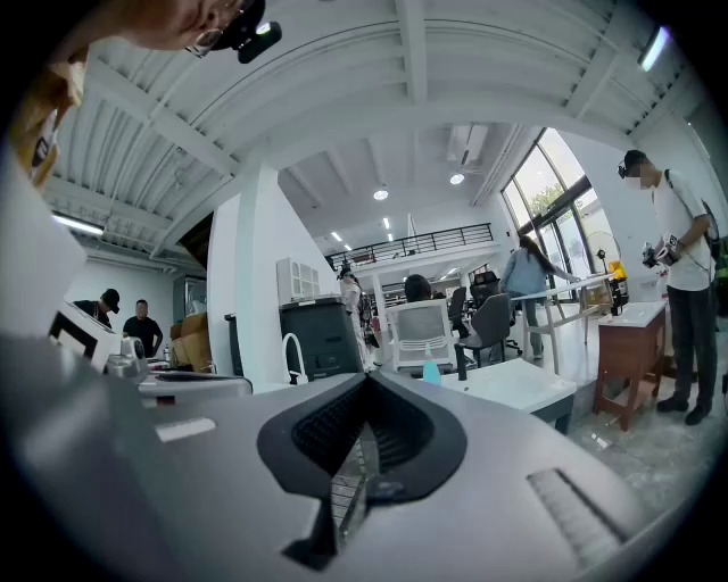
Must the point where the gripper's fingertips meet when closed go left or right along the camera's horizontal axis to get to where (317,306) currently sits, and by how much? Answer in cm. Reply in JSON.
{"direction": "left", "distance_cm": 35.9}

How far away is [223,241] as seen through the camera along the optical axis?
5.564 feet

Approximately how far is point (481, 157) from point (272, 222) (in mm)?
6226

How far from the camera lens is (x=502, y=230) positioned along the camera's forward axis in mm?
4646

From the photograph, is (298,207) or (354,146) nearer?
(354,146)

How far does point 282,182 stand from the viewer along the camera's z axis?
483.9cm

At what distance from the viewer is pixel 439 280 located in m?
6.543

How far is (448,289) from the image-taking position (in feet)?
20.962

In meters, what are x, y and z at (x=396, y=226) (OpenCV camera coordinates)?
(1.203, -2.411, 6.476)

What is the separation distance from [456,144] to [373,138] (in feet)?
7.636

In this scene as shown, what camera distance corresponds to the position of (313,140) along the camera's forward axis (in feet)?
3.825

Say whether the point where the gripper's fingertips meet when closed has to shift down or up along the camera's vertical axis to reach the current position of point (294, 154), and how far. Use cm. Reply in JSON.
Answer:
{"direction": "up", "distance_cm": 126.8}

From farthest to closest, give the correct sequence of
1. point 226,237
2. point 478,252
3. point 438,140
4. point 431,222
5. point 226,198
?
1. point 431,222
2. point 478,252
3. point 438,140
4. point 226,237
5. point 226,198

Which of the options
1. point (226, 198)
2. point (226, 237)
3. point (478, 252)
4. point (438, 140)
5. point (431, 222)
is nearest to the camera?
point (226, 198)

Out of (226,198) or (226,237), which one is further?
(226,237)

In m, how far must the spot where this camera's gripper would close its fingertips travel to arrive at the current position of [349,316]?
1.329

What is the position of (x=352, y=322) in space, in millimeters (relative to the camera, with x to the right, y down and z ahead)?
(-118, 295, 1442)

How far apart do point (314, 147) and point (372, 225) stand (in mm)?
5474

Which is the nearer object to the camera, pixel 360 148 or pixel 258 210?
pixel 258 210

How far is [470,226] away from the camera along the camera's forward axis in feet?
17.672

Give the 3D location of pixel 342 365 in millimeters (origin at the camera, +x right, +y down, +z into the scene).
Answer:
(-174, 592, 1231)

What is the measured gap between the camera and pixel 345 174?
4.984 m

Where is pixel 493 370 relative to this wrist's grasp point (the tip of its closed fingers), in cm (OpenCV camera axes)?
(64.9, 36.3, 59.2)

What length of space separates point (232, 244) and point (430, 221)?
6.130 m

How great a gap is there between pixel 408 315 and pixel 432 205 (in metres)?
5.959

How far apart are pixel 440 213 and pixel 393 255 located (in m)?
2.431

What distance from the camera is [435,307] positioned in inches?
44.43
